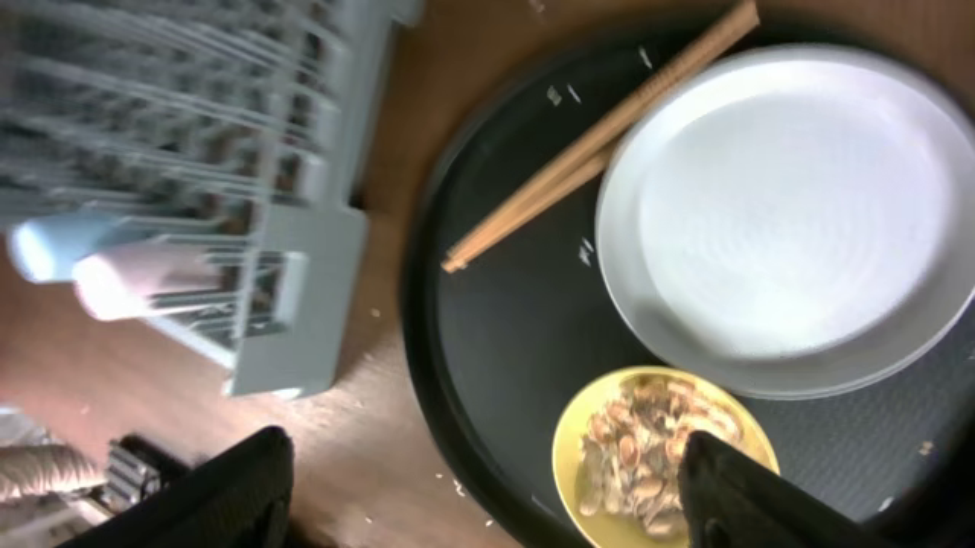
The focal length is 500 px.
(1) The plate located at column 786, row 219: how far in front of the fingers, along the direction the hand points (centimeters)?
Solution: roughly 19.8 centimeters
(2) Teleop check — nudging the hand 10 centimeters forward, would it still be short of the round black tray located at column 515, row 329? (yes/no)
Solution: yes
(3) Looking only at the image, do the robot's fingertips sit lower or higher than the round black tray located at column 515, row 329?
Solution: lower
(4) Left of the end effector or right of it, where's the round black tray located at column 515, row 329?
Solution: right
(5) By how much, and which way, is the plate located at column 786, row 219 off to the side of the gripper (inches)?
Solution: right: 6.8 inches
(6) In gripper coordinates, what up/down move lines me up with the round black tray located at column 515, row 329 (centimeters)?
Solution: down: 11.4 centimeters
